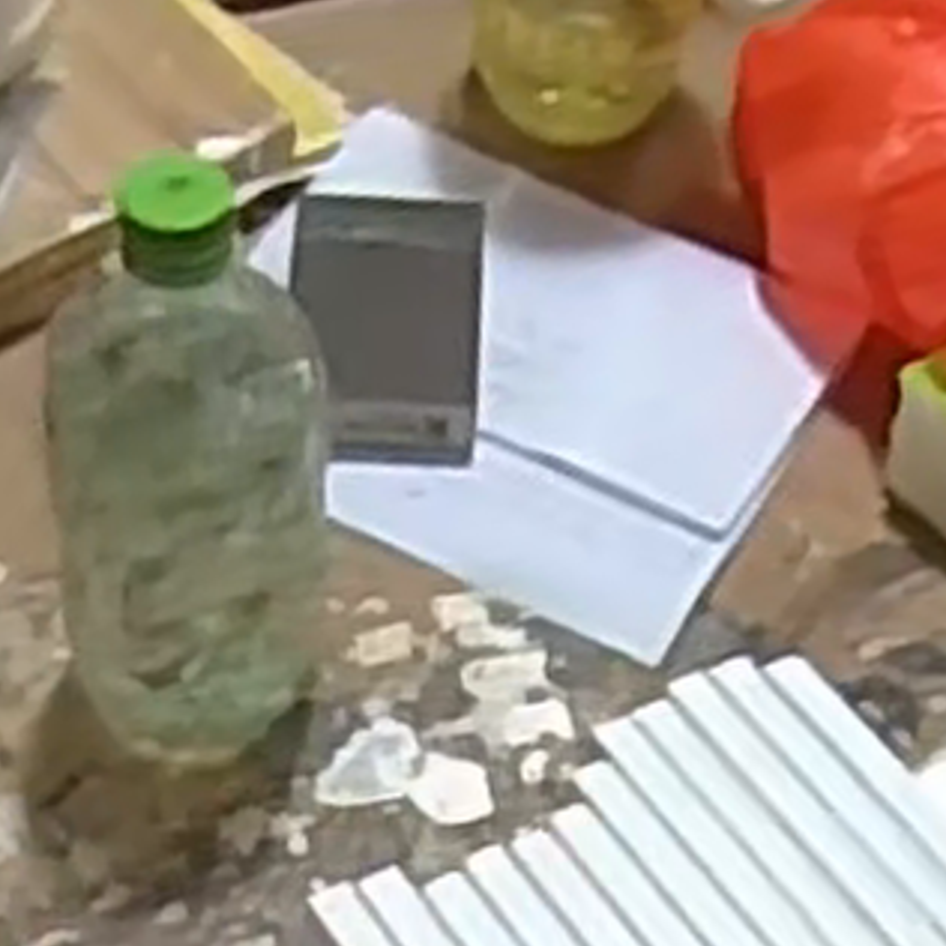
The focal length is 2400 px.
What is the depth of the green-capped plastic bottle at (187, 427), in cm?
68.3
